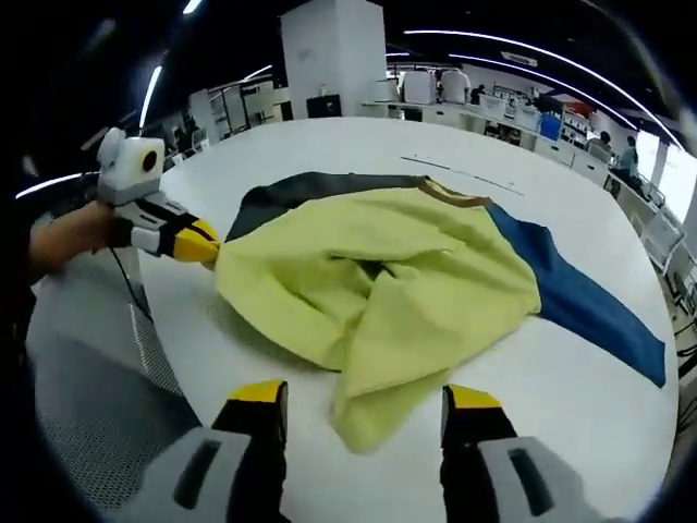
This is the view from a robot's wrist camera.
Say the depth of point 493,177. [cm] 40.8 cm
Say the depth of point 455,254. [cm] 22.6 cm
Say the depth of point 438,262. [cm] 21.9 cm
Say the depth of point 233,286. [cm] 16.9 cm
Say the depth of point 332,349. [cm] 17.0 cm
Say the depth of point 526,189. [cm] 37.7 cm
